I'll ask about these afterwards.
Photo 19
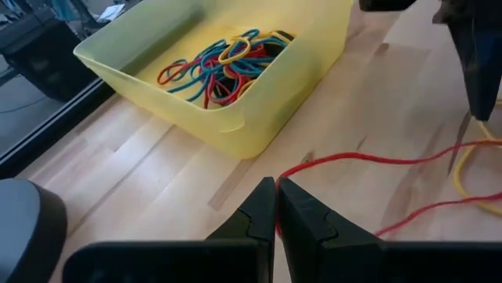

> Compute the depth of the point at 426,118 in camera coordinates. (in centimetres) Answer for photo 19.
18.3
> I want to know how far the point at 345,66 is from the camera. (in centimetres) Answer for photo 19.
24.2
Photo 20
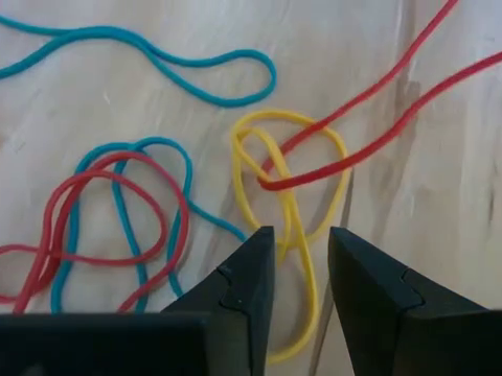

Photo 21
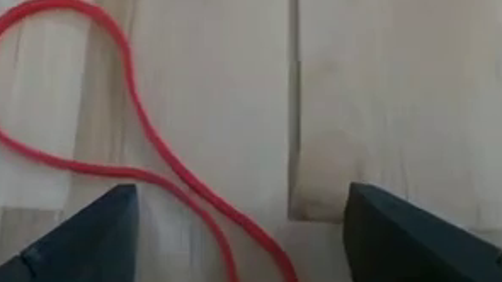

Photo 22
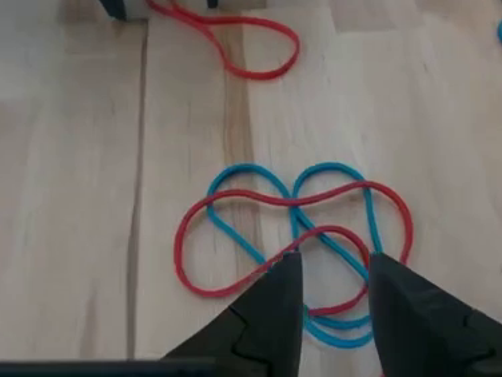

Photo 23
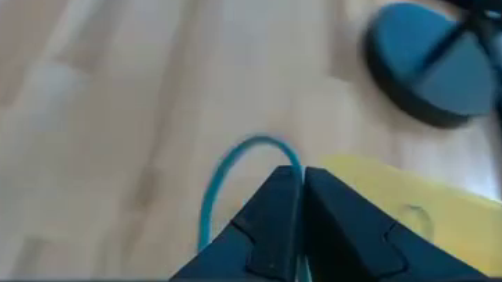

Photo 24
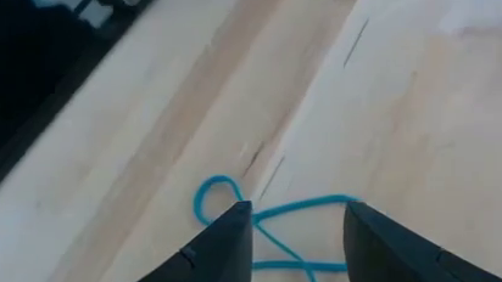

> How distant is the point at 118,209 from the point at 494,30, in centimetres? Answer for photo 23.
51.0
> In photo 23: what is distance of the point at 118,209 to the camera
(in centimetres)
30.4
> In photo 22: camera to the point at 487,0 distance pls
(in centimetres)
20.5
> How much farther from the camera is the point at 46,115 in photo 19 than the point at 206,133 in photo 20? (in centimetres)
188.7
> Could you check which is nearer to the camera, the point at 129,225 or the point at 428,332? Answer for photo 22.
point at 428,332
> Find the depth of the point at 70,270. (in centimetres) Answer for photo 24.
17.7
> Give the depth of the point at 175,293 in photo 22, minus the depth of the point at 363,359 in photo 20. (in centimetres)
6.7
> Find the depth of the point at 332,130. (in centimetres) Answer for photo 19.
20.0
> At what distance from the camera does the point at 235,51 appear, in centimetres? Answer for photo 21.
10.6
